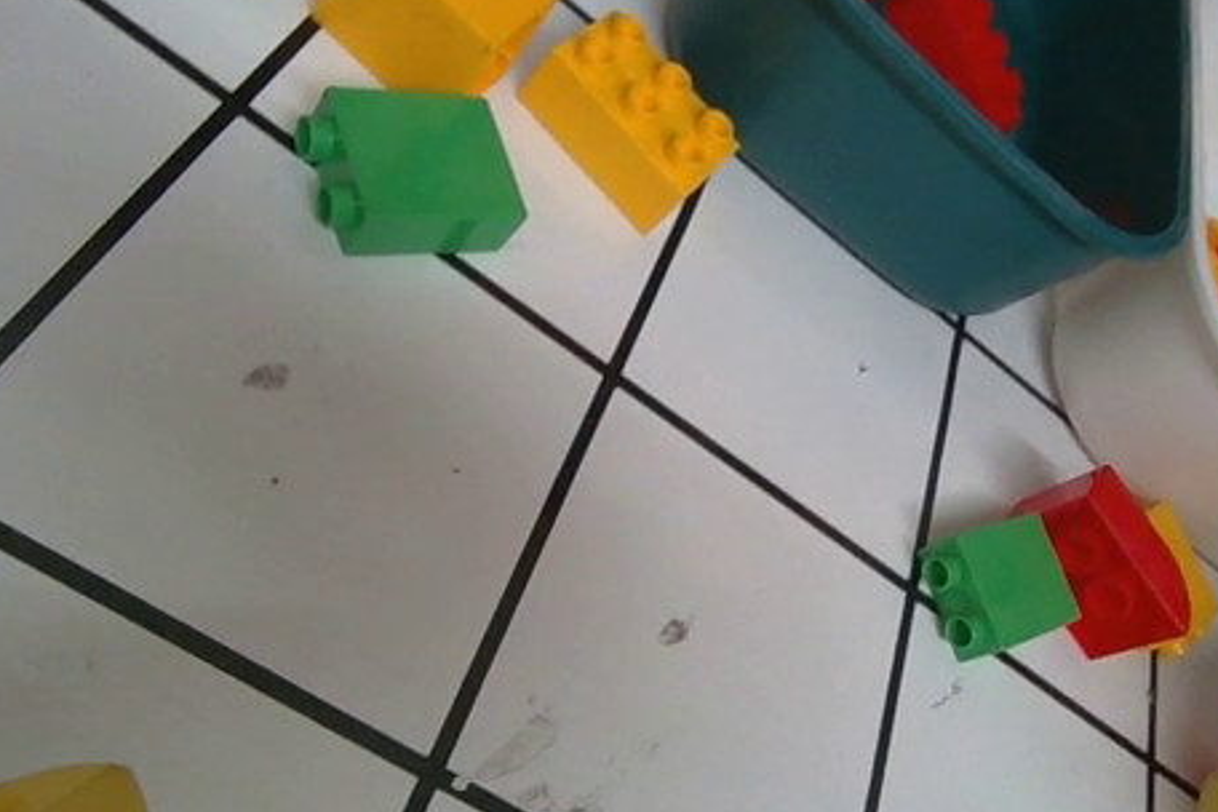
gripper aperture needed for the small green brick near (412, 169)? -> 4 cm
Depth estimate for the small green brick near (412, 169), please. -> 22 cm
